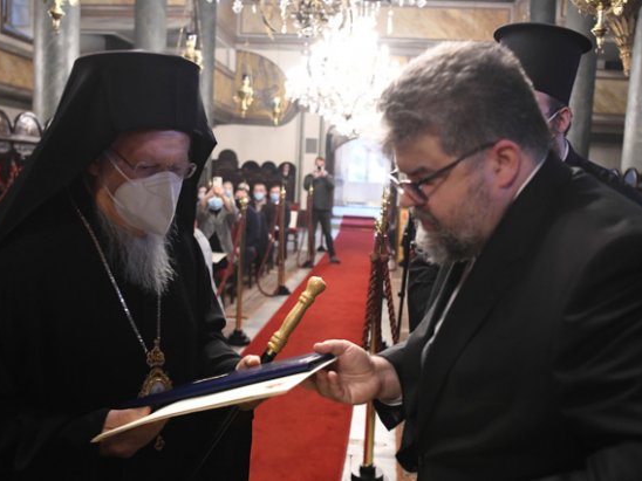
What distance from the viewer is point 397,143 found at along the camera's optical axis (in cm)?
133

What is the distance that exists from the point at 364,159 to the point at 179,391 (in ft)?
89.2

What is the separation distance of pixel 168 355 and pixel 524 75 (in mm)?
1410

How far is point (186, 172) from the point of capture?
210 cm

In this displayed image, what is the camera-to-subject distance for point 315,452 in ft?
13.7

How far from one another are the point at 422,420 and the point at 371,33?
31.0 feet

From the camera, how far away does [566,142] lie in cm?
268

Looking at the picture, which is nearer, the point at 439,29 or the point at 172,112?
the point at 172,112

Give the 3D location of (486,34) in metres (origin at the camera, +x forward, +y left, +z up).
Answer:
(18.93, -5.15, 6.41)

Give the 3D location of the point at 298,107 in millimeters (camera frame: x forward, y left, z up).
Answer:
(20661, 768, 4500)

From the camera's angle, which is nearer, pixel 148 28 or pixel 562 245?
pixel 562 245

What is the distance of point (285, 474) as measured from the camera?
152 inches

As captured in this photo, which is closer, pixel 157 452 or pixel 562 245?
pixel 562 245

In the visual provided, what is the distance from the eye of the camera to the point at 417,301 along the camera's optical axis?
315 centimetres

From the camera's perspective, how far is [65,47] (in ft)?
28.9

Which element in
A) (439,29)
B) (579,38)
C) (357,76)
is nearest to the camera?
(579,38)

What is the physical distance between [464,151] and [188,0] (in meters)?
14.0

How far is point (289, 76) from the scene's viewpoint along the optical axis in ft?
43.1

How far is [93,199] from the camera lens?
78.9 inches

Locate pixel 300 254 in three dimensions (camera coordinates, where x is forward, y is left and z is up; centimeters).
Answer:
(1454, 48, -33)

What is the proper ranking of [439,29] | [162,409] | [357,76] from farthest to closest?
[439,29]
[357,76]
[162,409]

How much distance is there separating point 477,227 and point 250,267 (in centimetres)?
887

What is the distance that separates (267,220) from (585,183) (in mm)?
11103
